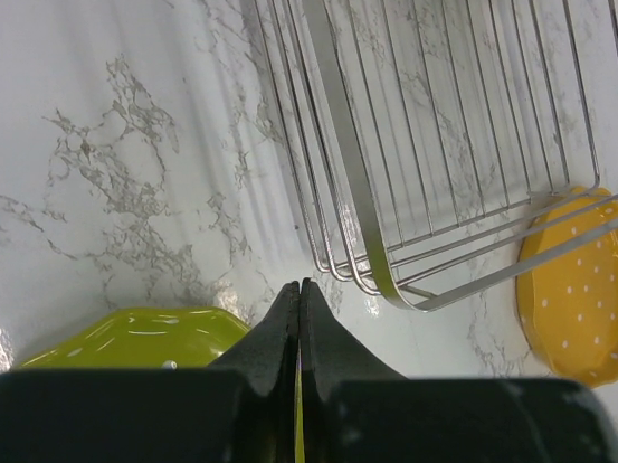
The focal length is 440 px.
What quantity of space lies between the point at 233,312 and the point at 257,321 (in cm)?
1.8

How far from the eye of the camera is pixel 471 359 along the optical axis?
1.214 ft

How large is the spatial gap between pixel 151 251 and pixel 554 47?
44.5cm

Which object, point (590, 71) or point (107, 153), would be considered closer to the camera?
point (107, 153)

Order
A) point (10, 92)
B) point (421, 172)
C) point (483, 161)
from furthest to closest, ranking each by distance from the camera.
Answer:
1. point (483, 161)
2. point (421, 172)
3. point (10, 92)

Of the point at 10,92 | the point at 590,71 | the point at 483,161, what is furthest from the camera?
the point at 590,71

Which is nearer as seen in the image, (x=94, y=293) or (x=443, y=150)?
(x=94, y=293)

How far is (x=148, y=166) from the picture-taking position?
0.254 meters

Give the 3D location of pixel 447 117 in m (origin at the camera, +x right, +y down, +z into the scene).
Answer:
(0.117, -0.096, 0.372)

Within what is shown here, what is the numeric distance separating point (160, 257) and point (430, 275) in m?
0.211

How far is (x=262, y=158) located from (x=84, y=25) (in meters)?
0.124

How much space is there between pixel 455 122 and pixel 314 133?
14.1 cm

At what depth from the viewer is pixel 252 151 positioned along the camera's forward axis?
0.285 m

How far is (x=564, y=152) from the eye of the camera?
0.450 meters

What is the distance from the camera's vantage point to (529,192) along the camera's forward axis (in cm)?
41.7

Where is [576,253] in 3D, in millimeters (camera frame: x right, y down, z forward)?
(264, 22, 432)

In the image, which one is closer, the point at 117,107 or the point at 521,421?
the point at 521,421

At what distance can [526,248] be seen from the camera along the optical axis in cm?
40.1

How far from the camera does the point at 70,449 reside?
0.030m

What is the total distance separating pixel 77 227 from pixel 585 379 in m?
0.454

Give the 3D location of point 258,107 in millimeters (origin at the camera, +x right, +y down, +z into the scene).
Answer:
(-33, -81, 289)

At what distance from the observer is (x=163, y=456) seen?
3.0 centimetres

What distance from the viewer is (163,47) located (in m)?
0.261
